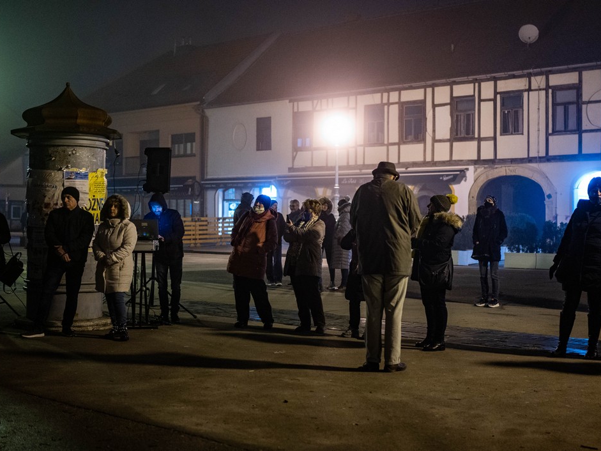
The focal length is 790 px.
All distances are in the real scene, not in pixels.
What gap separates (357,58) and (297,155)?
4.83 meters

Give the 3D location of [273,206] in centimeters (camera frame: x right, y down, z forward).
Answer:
(-56, -40, 1615)

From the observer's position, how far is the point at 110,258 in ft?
28.0

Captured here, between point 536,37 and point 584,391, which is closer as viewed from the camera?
point 584,391

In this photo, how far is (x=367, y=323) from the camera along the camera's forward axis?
7.08 m

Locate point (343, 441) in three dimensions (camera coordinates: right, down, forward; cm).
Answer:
(26, 129, 473)

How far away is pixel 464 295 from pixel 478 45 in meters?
18.2

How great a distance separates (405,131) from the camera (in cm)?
3022

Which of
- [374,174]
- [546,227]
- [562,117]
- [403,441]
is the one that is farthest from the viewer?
[562,117]

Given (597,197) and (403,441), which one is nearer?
(403,441)

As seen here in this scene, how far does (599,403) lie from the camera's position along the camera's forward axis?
5.69 metres

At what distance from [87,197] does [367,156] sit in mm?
22433

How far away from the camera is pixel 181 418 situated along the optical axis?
17.1 ft

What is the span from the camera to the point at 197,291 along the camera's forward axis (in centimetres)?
1438

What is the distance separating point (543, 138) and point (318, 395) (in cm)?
2326

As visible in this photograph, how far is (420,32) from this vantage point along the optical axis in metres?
32.8

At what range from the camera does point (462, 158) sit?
94.9ft

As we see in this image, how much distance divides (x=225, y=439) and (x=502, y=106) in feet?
82.2

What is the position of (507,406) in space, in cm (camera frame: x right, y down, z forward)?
(147, 129, 560)

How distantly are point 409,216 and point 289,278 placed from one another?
1061cm

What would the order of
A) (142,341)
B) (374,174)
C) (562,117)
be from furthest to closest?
(562,117), (142,341), (374,174)

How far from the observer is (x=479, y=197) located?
28932mm

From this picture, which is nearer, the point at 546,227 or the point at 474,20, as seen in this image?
the point at 546,227
